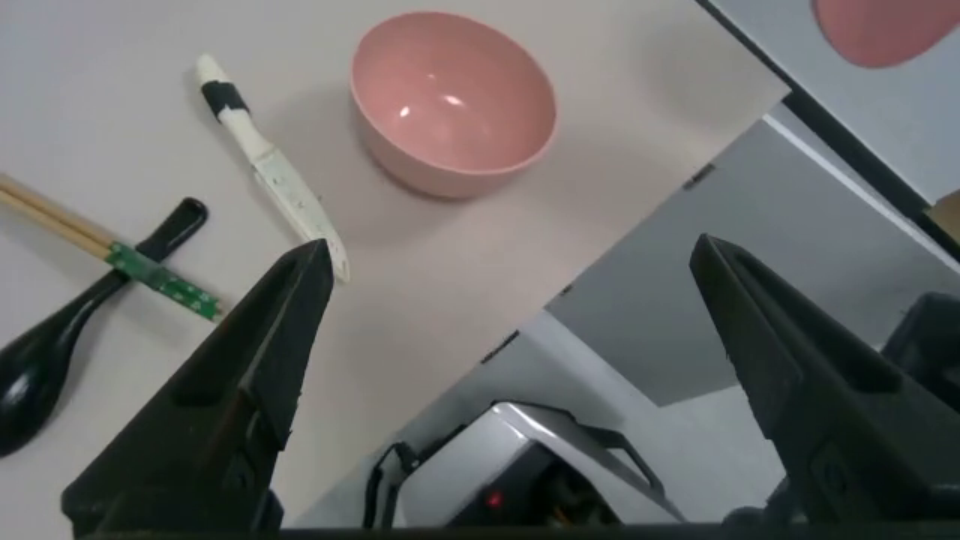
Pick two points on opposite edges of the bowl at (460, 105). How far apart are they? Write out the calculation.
Real size: about 14.1 cm
Opposite edges: (356, 105), (555, 105)
Apparent size = 555 - 356 = 199 px
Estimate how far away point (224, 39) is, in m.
0.39
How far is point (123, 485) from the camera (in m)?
0.07
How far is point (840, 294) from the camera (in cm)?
68.4
